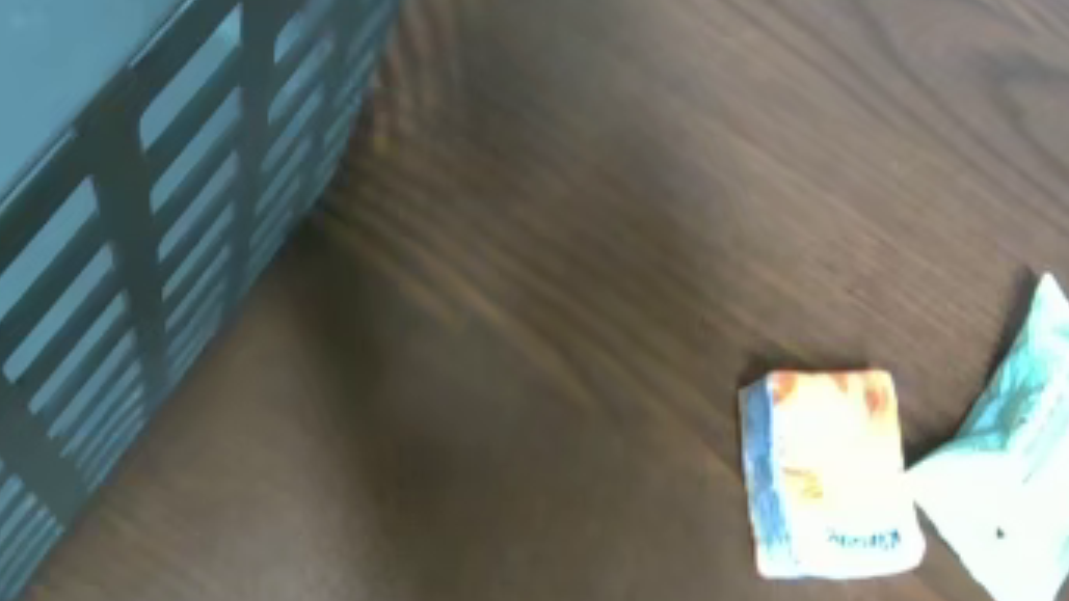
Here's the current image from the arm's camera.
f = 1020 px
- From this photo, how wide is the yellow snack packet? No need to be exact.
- 6 cm
